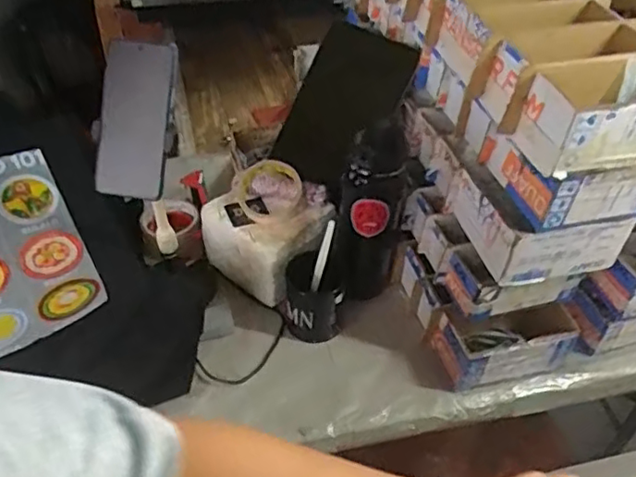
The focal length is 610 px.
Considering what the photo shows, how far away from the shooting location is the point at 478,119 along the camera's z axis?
745 mm

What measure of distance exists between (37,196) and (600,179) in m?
0.755

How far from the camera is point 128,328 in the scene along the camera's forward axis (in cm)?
76.2

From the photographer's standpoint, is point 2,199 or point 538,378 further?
point 2,199

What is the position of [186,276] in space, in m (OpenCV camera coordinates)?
(-0.171, 0.050, 0.797)

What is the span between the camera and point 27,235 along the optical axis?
87.9cm

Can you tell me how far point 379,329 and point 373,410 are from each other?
0.419ft

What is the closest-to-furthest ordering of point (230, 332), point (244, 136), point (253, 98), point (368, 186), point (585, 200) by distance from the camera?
1. point (585, 200)
2. point (368, 186)
3. point (230, 332)
4. point (244, 136)
5. point (253, 98)

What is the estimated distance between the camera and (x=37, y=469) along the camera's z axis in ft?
0.898

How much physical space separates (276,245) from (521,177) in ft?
1.128

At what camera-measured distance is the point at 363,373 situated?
0.797m

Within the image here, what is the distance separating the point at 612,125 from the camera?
542 millimetres

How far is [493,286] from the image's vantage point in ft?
2.323

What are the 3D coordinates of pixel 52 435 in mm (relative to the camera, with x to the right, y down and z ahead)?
(-128, 95, 295)

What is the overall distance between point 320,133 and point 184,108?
41.1 cm

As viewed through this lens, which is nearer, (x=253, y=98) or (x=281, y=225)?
(x=281, y=225)

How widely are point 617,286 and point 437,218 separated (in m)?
0.238

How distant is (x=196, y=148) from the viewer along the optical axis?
4.041ft

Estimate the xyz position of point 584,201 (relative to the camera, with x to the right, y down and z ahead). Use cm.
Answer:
(27.1, -3.7, 62.4)

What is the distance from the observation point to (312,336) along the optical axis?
83.3cm

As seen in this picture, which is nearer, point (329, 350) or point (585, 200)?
point (585, 200)

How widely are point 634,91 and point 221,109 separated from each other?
924mm

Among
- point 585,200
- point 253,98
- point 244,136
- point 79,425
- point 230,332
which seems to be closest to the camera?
point 79,425
